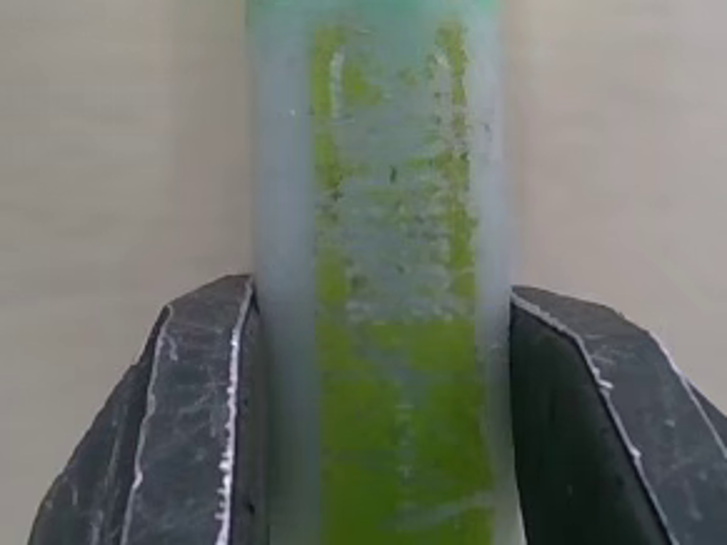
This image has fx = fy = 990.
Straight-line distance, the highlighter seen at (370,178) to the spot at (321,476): 3 cm.
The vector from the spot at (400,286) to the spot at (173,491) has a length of 3 cm.
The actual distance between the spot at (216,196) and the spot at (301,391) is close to 3 cm.
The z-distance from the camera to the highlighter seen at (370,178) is 9 cm.
